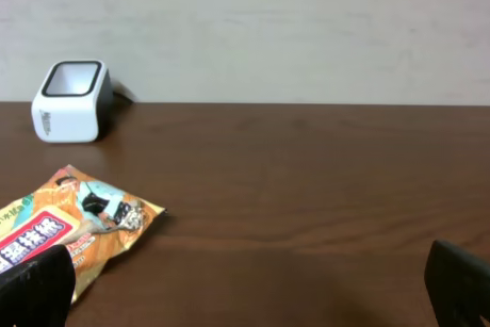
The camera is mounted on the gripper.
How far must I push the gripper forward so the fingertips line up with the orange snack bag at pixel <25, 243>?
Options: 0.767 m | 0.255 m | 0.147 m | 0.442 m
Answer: 0.147 m
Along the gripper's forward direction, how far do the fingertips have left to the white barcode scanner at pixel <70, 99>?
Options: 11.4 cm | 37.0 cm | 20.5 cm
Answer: 37.0 cm
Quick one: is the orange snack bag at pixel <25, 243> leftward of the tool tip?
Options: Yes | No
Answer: Yes
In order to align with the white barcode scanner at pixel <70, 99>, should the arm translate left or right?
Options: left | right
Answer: left
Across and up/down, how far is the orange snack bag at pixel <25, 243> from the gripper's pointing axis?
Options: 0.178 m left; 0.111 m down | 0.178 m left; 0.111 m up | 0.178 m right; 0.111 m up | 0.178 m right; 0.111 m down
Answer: 0.178 m left; 0.111 m down
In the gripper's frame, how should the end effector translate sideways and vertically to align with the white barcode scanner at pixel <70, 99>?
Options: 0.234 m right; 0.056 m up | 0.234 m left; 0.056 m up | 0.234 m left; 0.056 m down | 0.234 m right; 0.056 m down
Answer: 0.234 m left; 0.056 m down
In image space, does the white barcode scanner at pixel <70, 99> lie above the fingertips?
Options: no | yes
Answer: yes
